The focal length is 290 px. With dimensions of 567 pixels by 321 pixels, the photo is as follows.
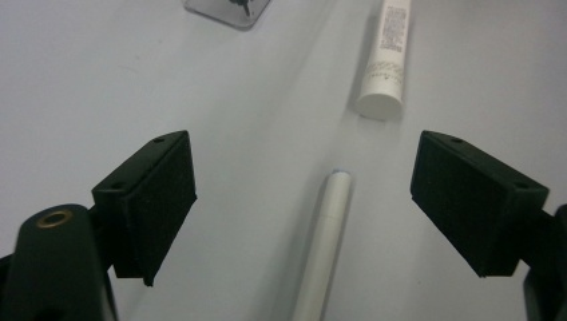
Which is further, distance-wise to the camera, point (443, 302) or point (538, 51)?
point (538, 51)

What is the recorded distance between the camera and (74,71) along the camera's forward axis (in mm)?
204

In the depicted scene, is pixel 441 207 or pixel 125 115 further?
pixel 125 115

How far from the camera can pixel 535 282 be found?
65mm

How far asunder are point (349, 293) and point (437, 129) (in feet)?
0.37

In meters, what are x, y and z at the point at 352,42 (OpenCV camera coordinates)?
(0.049, -0.085, 0.207)

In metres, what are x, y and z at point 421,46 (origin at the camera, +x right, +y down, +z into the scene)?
(0.098, -0.082, 0.205)

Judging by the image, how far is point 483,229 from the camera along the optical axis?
7.5 centimetres

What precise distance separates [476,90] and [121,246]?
0.717ft

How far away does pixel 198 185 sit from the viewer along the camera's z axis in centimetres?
17.3

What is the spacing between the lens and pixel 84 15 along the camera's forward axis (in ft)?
0.73

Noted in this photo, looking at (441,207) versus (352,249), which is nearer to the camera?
(441,207)

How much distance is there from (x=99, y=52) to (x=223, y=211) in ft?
0.50

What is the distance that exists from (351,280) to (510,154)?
125 millimetres

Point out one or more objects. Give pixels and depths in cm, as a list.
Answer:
- white pen (324, 246): 15.0 cm

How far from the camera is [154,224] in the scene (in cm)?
7.6

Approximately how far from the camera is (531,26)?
210mm

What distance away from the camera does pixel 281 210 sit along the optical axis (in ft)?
0.55
